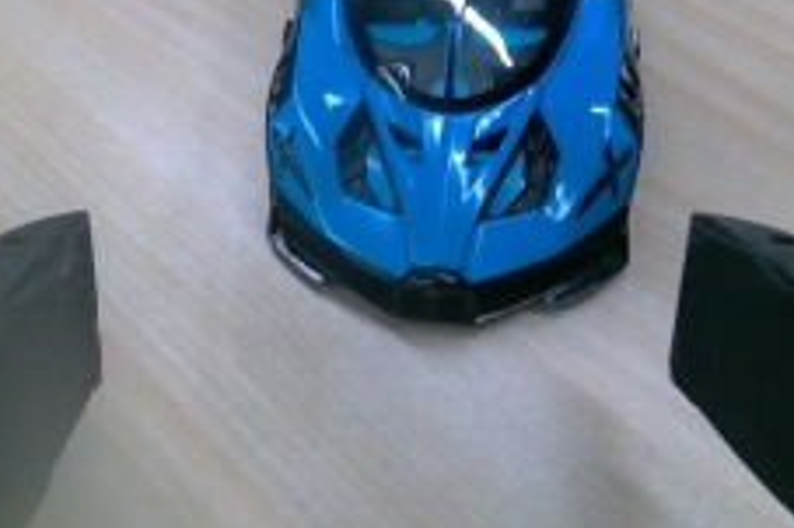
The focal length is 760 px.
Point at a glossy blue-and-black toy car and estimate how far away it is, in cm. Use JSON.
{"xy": [456, 106], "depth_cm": 13.5}
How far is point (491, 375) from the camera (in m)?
0.134
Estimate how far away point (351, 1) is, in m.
0.148
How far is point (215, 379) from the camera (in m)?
0.140
